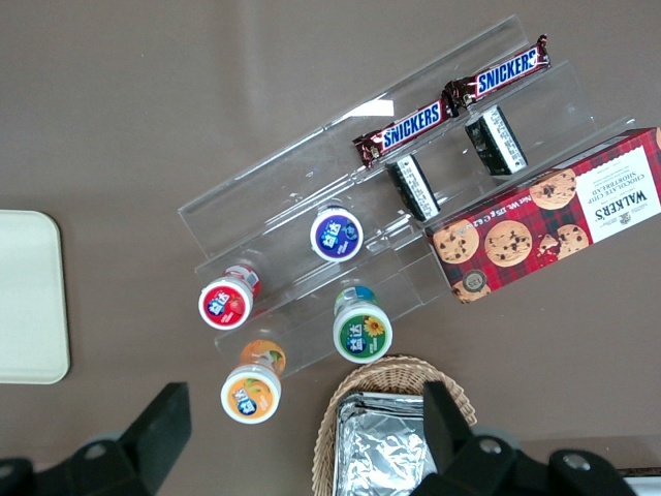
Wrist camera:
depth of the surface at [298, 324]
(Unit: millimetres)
548 mm
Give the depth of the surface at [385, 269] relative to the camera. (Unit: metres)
0.511 m
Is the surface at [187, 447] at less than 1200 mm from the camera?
Yep
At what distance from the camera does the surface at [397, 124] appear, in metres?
0.435 m
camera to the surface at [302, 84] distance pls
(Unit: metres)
0.552 m
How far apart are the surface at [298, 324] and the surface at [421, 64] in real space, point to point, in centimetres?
38.4 cm
